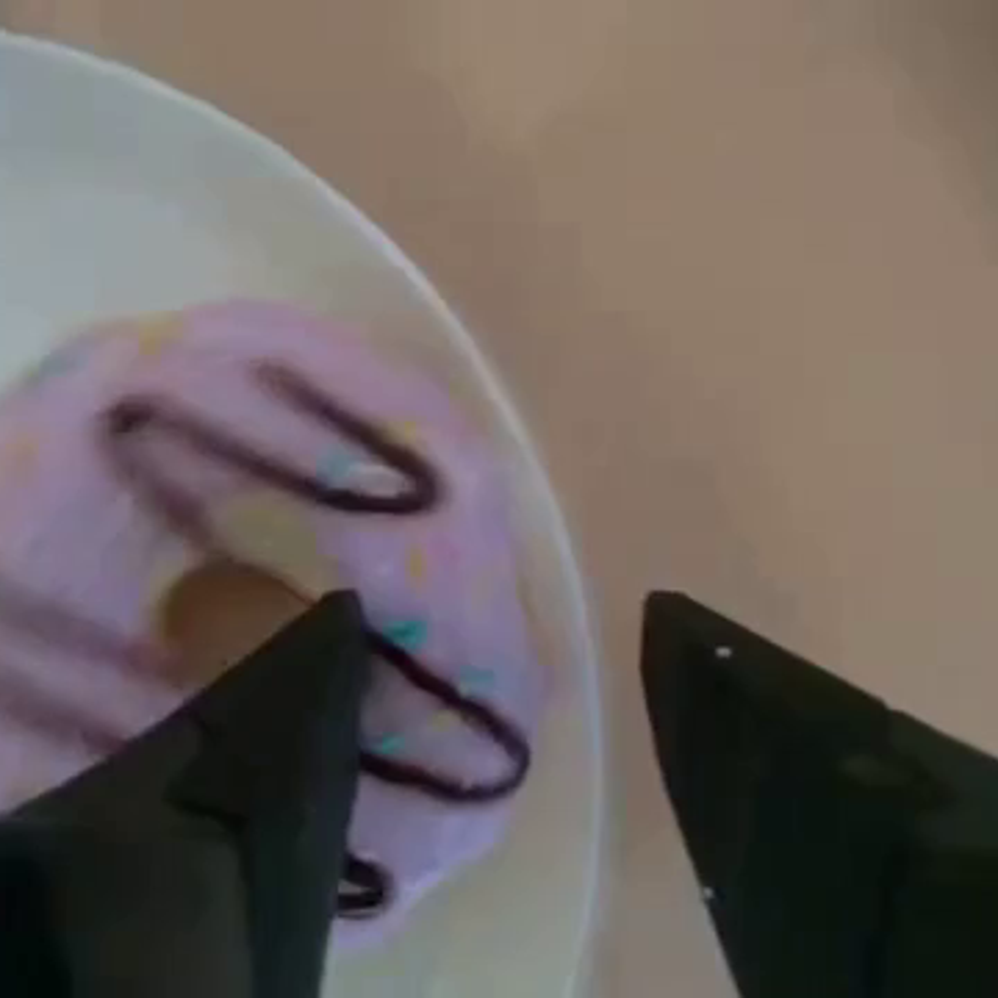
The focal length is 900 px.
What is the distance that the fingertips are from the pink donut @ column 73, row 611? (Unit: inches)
Approximately 2 inches.
